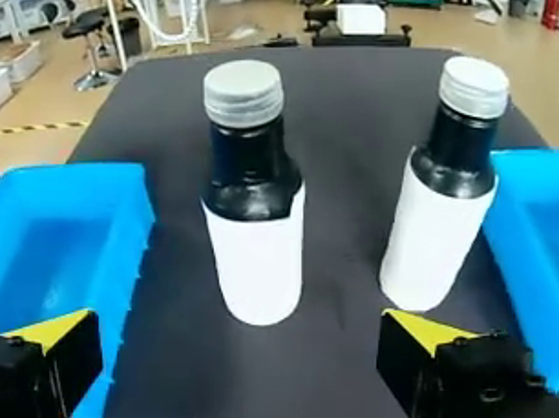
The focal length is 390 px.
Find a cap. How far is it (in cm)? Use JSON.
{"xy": [243, 88], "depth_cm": 17.9}
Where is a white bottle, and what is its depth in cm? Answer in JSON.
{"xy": [450, 179], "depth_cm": 20.8}
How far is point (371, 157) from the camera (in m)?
0.446
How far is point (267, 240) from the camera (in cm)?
22.5
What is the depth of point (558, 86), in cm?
211.6
